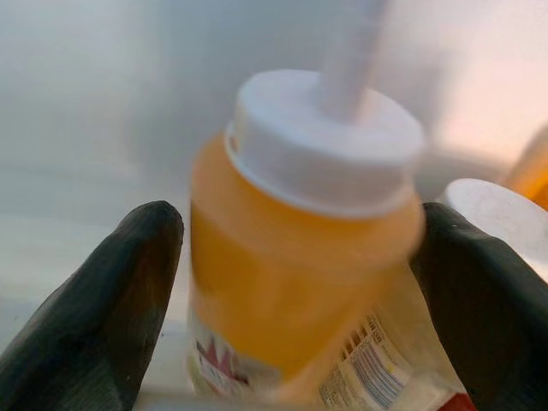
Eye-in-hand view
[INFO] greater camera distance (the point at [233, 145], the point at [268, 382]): point at [268, 382]
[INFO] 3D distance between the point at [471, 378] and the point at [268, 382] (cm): 4.9
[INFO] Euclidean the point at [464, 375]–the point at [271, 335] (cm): 4.2
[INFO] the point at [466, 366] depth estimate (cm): 7.3
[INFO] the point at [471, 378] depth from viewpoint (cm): 7.2
